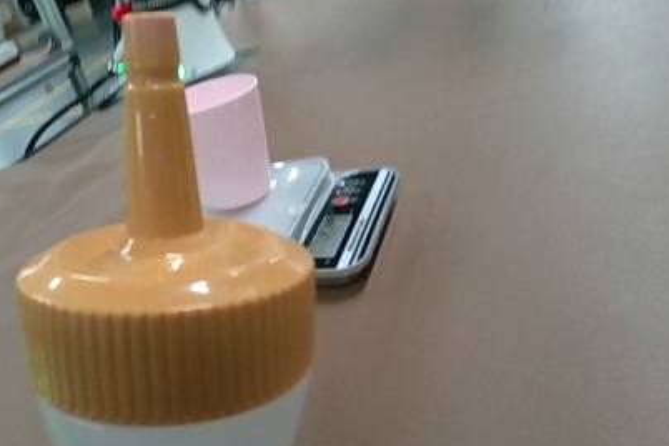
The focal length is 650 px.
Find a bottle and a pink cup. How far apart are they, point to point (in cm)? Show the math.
Bottle: at (168, 320), depth ≈ 8.1 cm
Pink cup: at (228, 135), depth ≈ 44.7 cm
Offset in the image plane ≈ 10.6 cm
Depth offset = 44.7 - 8.1 = 36.6 cm
Straight-line distance = sqrt(offset in the image plane^2 + depth offset^2) = sqrt(10.6^2 + 36.6^2) = 38.1 cm
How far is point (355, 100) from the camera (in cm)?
73.0
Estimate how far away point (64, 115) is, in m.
1.13
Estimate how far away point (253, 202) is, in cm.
48.4
